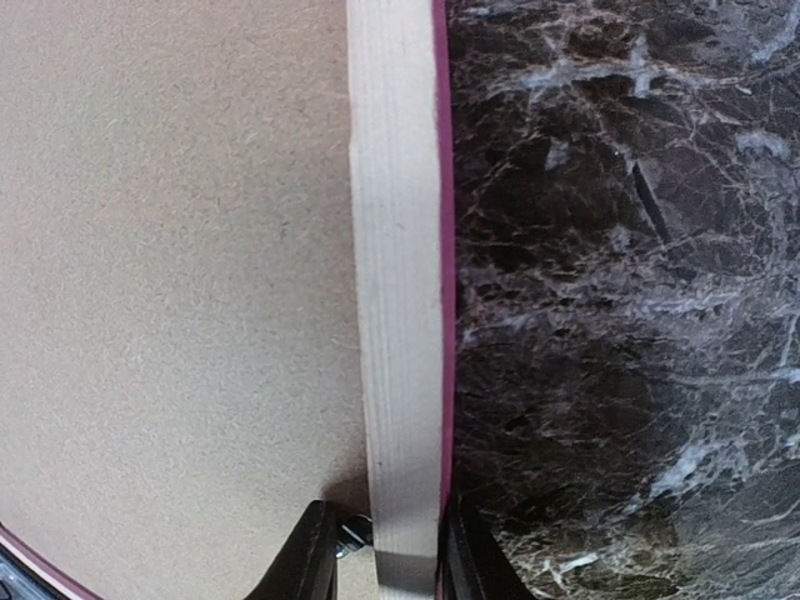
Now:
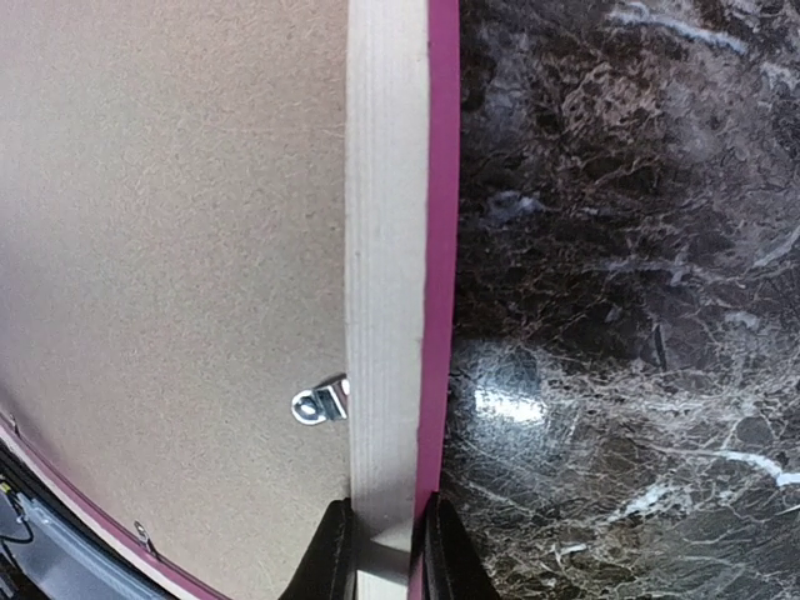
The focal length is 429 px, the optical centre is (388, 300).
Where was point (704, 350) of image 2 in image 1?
[720, 198]
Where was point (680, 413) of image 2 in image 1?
[708, 313]
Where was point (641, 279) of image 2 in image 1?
[586, 93]
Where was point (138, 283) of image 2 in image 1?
out of view
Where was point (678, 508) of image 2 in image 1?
[729, 474]
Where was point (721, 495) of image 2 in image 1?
[789, 443]
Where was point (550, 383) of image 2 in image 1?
[480, 291]
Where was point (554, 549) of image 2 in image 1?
[549, 566]
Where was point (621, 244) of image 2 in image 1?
[539, 46]
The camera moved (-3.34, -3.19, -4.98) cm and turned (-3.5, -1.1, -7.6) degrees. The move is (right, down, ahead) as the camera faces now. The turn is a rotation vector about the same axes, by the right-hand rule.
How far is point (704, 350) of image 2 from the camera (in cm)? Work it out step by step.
Same point in image 1: (720, 198)
Lens distortion: too large to triangulate
Estimated depth ≈ 11.4 cm
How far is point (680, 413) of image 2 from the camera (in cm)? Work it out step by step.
Same point in image 1: (708, 313)
Lens distortion: too large to triangulate
Estimated depth ≈ 12.2 cm
